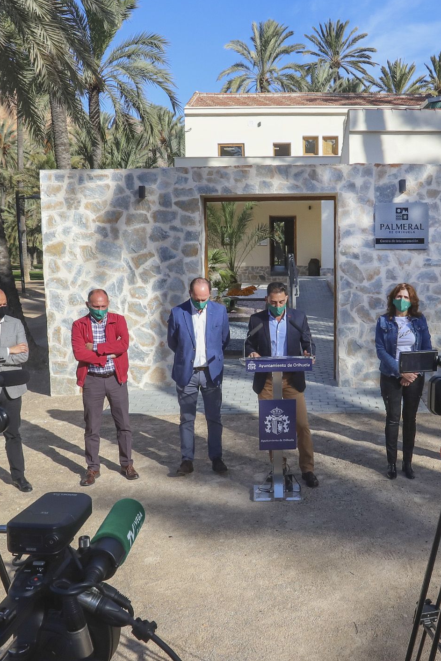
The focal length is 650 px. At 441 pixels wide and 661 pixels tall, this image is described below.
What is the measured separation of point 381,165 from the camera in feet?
29.7

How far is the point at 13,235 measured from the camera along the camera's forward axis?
122 ft

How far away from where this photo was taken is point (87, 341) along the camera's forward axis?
6103mm

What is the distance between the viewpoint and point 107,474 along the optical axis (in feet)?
20.8

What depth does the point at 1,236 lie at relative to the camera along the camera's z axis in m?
11.6

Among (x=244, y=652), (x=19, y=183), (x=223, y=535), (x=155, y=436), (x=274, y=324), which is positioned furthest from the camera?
(x=19, y=183)

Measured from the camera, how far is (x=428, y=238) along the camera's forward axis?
9.13 meters

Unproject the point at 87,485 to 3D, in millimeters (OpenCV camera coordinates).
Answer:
(-1229, 1427, 6043)

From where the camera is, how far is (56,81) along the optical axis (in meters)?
9.77

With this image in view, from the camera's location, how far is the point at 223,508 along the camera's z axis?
18.0 ft

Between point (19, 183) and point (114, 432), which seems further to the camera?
point (19, 183)

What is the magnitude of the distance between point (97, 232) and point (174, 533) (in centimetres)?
551

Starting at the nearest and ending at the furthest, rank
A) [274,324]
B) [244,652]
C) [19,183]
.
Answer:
1. [244,652]
2. [274,324]
3. [19,183]

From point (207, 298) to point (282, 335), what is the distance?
88 centimetres

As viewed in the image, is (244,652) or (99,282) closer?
(244,652)

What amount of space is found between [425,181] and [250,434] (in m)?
4.41

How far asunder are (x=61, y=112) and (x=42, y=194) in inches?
294

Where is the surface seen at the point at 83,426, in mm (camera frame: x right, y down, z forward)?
(-1692, 1188, 8088)

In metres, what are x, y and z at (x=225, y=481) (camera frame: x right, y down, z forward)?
(0.05, 1.41, 6.12)

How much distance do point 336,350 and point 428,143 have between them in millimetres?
11031

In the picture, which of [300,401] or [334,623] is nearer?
[334,623]

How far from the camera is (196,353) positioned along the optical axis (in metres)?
6.27

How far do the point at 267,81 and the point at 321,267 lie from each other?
15.5 m
